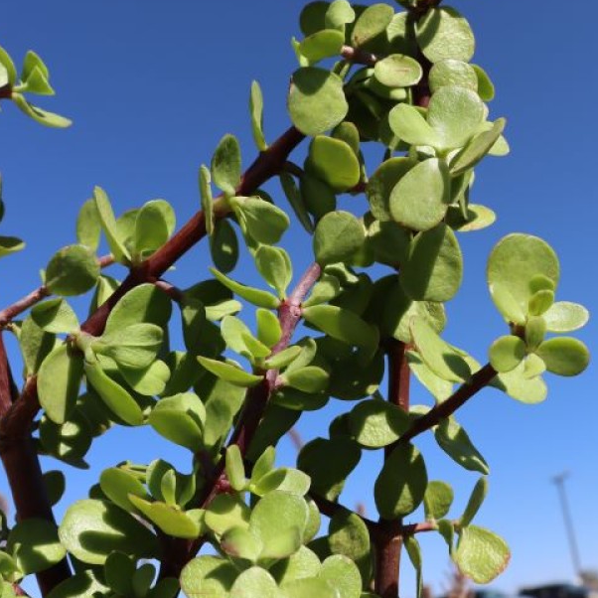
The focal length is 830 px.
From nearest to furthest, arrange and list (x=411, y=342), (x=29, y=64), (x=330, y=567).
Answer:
1. (x=330, y=567)
2. (x=411, y=342)
3. (x=29, y=64)

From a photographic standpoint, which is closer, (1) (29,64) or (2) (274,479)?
(2) (274,479)

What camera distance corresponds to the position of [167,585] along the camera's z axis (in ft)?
1.40

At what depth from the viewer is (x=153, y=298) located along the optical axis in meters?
0.48

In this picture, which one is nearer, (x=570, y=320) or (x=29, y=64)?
(x=570, y=320)

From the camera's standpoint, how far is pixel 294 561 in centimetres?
39

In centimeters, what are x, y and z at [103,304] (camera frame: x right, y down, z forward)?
(-12, 0, 51)

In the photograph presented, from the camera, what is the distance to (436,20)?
0.54m

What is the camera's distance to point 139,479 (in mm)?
457

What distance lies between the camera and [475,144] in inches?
16.5

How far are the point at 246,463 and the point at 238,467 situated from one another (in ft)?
0.20

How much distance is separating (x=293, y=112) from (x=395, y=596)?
290 mm

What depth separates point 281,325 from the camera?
0.46m

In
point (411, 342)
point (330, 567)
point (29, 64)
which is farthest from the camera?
point (29, 64)

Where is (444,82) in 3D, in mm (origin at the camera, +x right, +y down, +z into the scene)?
(89, -132, 512)

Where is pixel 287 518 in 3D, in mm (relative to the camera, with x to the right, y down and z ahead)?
(-5, 99, 375)

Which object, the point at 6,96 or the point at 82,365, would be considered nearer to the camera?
the point at 82,365

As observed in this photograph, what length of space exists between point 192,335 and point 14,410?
119 mm

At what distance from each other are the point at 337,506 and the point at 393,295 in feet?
0.42

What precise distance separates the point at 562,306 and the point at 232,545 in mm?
220

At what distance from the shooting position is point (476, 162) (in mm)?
420

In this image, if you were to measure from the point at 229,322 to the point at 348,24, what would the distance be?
0.24 m

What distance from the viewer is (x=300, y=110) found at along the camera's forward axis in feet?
1.57
